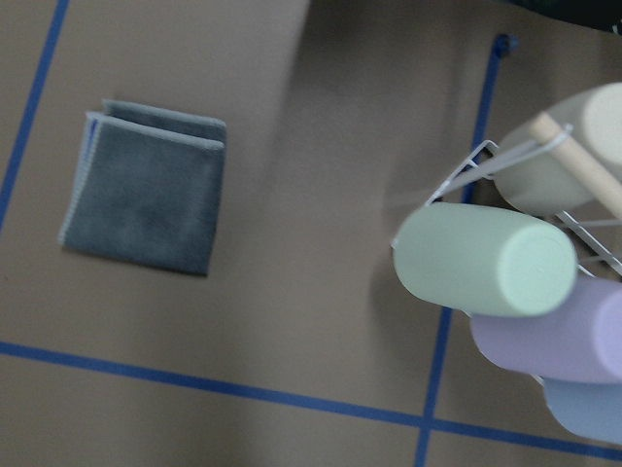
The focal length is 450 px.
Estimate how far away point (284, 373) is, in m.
0.378
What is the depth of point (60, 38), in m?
0.402
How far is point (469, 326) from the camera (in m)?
0.392
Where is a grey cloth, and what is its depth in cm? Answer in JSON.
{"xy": [147, 186], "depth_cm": 38.8}
